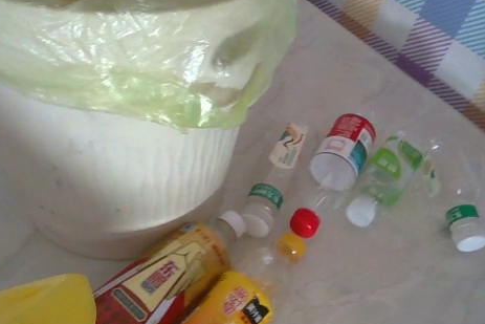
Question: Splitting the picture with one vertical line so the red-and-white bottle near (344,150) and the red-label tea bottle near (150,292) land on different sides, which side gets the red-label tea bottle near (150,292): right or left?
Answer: left

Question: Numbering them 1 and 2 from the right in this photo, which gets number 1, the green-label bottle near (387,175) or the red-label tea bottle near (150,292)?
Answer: the green-label bottle

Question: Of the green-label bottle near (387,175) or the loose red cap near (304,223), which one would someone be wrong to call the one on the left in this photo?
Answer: the green-label bottle

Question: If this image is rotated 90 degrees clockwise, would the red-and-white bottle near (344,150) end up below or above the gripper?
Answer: below

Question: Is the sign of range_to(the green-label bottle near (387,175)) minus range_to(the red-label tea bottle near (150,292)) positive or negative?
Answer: positive

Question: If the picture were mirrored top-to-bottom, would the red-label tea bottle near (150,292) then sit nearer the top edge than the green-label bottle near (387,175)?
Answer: yes

